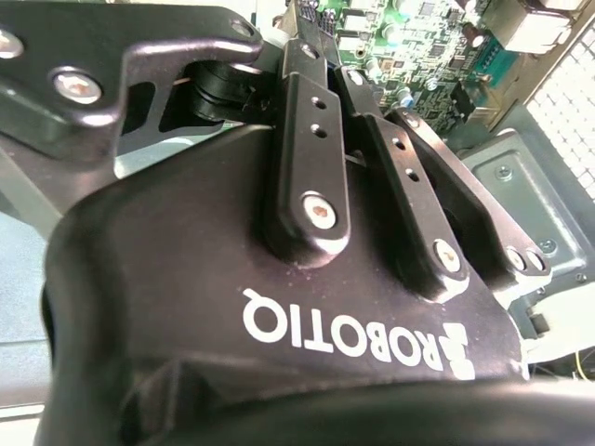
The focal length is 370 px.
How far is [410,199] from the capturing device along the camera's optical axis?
3.91 inches

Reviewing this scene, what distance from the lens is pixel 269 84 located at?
5.16 inches

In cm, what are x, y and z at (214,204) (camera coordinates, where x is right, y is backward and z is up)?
(-1.8, -8.1, 0.4)

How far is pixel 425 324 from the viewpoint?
0.280ft

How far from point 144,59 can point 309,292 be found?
76 mm

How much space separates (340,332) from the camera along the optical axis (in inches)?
2.95

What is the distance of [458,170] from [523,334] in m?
0.087

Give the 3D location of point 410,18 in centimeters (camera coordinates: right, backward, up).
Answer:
(5.8, -18.3, 10.2)

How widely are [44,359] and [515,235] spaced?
0.592 ft

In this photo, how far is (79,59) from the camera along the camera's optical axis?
3.29 inches

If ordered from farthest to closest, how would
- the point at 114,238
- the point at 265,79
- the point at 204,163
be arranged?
the point at 265,79
the point at 204,163
the point at 114,238

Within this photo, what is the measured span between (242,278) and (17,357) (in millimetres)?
129

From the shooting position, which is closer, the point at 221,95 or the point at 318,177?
the point at 318,177

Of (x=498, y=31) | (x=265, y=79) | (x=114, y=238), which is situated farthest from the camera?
(x=498, y=31)

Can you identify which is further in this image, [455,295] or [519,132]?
[519,132]

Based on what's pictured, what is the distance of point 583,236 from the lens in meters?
0.163

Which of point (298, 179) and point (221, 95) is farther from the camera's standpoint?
point (221, 95)

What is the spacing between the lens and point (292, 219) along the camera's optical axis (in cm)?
7.7

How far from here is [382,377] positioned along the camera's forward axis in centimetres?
7.3

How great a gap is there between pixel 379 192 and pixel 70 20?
0.091 metres

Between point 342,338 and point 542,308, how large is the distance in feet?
0.429

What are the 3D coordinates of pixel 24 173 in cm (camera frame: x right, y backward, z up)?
(-5.6, -7.6, 1.0)

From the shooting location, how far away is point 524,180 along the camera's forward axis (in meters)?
0.180
